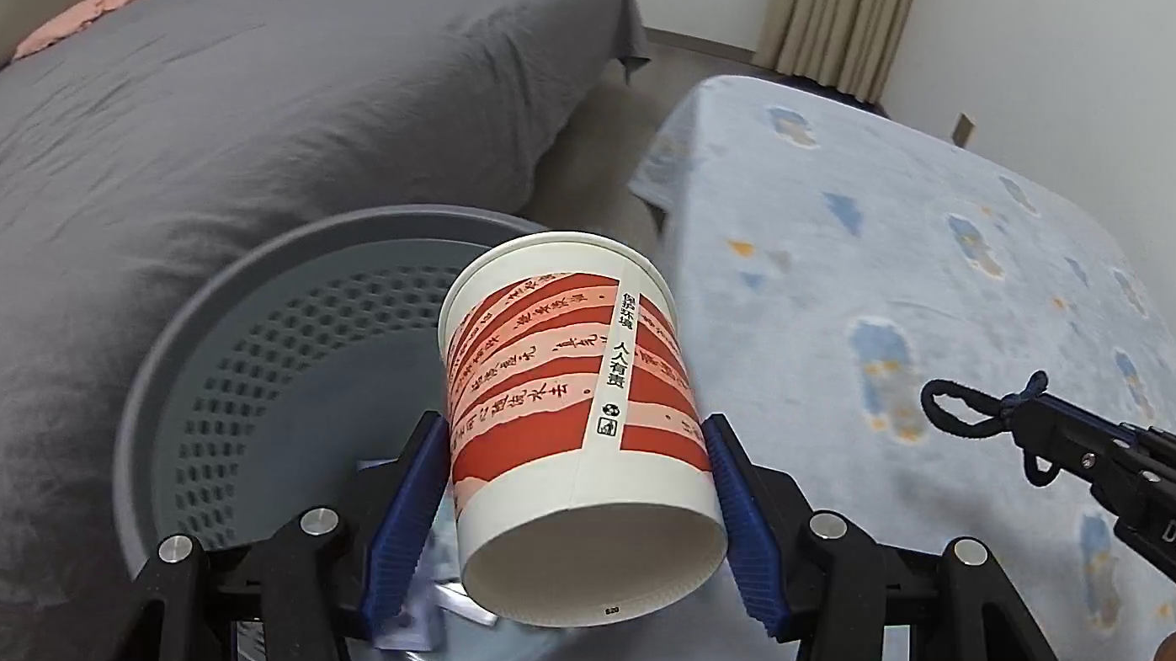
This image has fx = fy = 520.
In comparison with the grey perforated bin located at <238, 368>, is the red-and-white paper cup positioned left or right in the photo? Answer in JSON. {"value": "right"}
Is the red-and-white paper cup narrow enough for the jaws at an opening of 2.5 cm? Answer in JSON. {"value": false}
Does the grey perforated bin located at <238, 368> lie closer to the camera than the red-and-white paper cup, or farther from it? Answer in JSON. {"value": "farther"}
